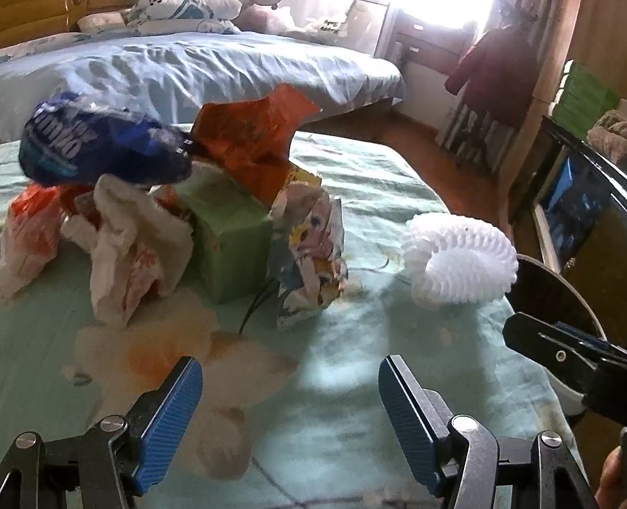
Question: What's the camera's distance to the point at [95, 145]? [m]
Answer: 0.126m, roughly.

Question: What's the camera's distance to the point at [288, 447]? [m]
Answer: 0.122m, roughly.

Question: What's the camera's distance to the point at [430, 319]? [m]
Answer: 0.201m, roughly.

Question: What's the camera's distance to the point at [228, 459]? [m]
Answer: 0.112m, roughly.

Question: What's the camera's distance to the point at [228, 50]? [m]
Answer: 0.598m, roughly.

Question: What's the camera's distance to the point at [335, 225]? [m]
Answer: 0.164m, roughly.

